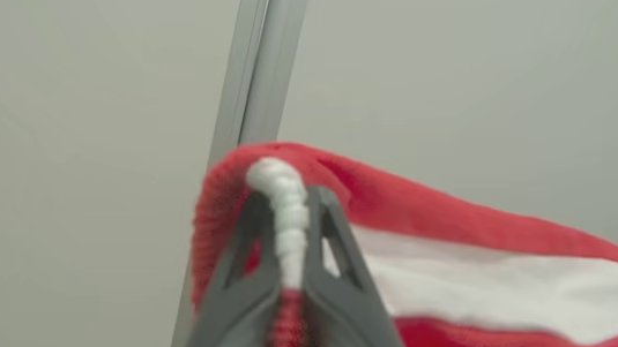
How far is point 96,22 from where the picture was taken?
18.71 inches

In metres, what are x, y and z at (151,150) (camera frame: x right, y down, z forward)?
(-0.143, -0.023, 0.525)

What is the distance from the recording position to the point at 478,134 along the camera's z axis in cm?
73.4

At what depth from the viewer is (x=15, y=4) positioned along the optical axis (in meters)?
0.441

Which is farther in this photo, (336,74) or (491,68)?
(491,68)

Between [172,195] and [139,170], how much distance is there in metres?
0.042

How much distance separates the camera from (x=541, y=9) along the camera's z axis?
745 millimetres

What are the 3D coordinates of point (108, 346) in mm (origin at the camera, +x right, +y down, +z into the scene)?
(-189, 164, 540)

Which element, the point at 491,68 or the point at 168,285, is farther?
the point at 491,68

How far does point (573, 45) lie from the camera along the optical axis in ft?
2.590

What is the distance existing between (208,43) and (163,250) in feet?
0.670

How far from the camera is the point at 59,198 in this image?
1.604 feet

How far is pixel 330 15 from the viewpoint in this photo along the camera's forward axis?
23.35 inches

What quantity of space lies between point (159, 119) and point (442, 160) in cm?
36.1

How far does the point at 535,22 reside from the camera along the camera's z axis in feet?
2.441

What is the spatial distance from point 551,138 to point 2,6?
697 millimetres

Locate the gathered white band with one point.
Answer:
[549,303]

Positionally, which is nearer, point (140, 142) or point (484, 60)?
point (140, 142)
